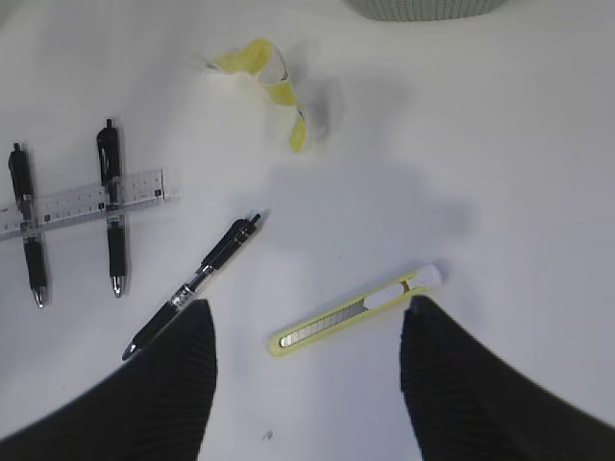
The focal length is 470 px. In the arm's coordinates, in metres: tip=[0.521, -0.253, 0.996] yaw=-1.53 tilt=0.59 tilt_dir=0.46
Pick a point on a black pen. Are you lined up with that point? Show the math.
Black pen: pixel (192, 285)
Where the gripper would land: (380, 279)
Gap right in the picture: about -0.137 m
Gap up in the picture: about -0.004 m
Picture right, in the arm's axes = (cos(yaw), sin(yaw)) = (cos(-1.53), sin(-1.53)) = (0.041, -0.999)
Picture up, in the arm's axes = (-sin(yaw), cos(yaw)) = (0.999, 0.041)
Move = gap right * picture right + gap up * picture up = -0.137 * (0.041, -0.999) + (-0.004) * (0.999, 0.041) = (-0.010, 0.137) m
Target = tip + move = (0.521, -0.253) + (-0.010, 0.137) = (0.511, -0.116) m
Length of the move = sqrt((-0.010)^2 + 0.137^2) = 0.137 m
Lined up (within 0.02 m)? 0.137 >= 0.02, so no
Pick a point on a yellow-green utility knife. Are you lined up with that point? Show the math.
Yellow-green utility knife: pixel (356, 311)
Where the gripper would land: (380, 279)
Gap right in the picture: about -0.016 m
Gap up in the picture: about -0.021 m
Picture right, in the arm's axes = (cos(yaw), sin(yaw)) = (cos(-1.53), sin(-1.53)) = (0.041, -0.999)
Picture up, in the arm's axes = (-sin(yaw), cos(yaw)) = (0.999, 0.041)
Move = gap right * picture right + gap up * picture up = -0.016 * (0.041, -0.999) + (-0.021) * (0.999, 0.041) = (-0.022, 0.015) m
Target = tip + move = (0.521, -0.253) + (-0.022, 0.015) = (0.499, -0.238) m
Length of the move = sqrt((-0.022)^2 + 0.015^2) = 0.027 m
Lined up (within 0.02 m)? 0.027 >= 0.02, so no
